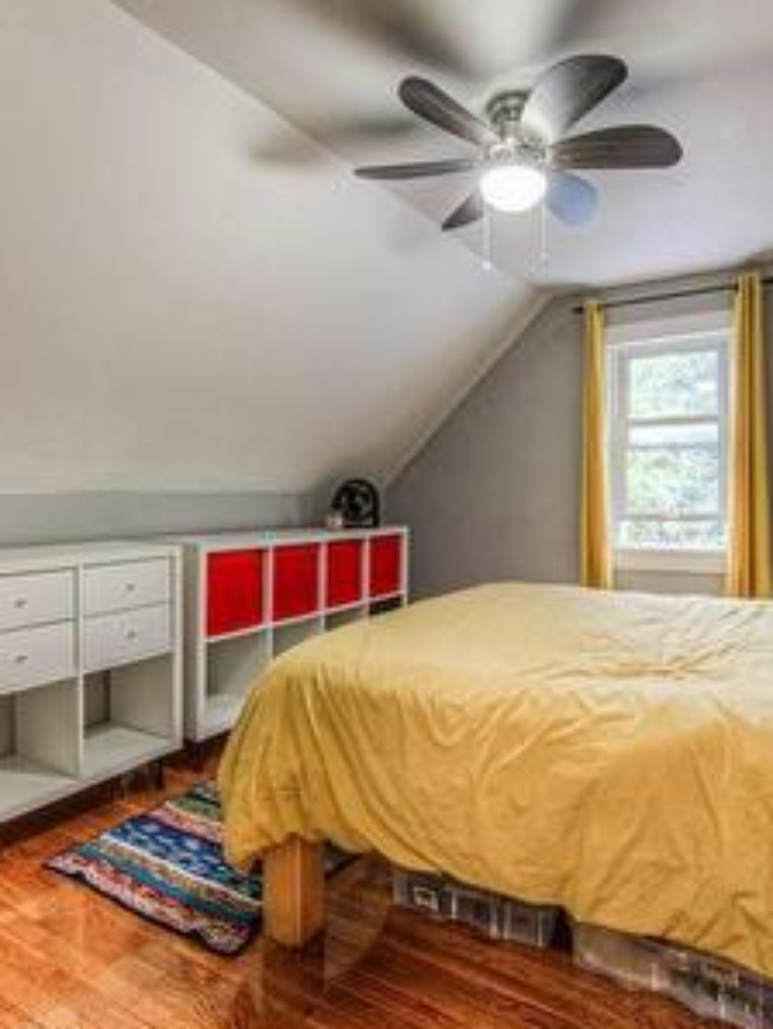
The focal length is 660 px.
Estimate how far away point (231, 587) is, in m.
2.964
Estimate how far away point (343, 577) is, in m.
3.686
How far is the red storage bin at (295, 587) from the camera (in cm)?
332.4
